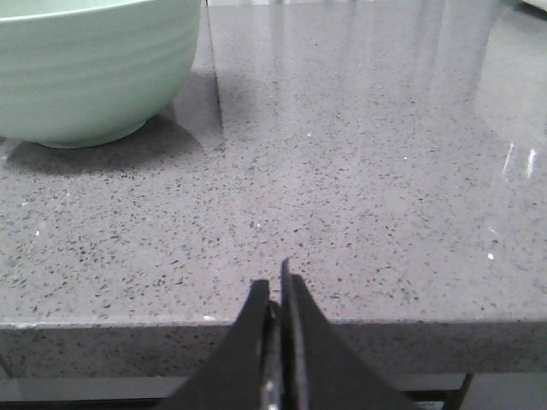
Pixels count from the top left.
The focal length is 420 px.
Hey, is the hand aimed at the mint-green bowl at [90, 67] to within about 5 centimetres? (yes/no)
no
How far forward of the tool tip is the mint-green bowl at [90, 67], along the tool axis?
To be level with the mint-green bowl at [90, 67], the gripper must still advance 14 centimetres.
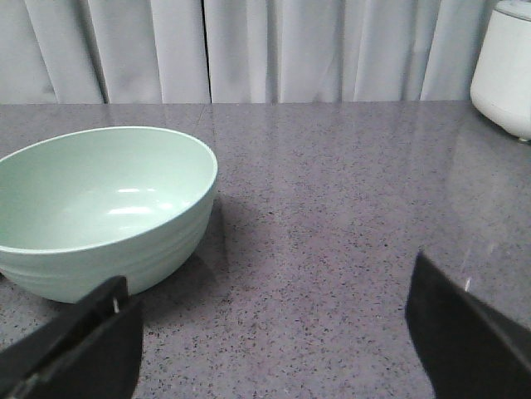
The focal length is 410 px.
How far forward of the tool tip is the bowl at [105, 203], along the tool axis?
To be level with the bowl at [105, 203], the gripper must still advance 30 centimetres.
